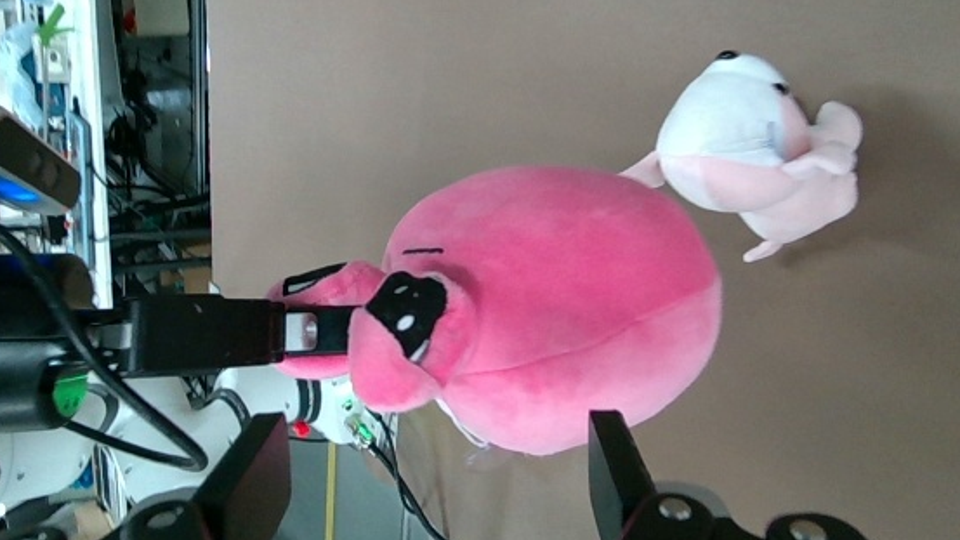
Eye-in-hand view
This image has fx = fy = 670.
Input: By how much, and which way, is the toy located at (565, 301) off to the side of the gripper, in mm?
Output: 43 millimeters to the right or so.
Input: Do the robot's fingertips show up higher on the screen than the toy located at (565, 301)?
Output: No.
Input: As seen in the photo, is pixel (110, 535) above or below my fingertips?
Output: Pixel (110, 535) appears below the fingertips in the photo.
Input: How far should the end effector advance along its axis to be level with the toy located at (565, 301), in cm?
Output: 8.9 centimeters.
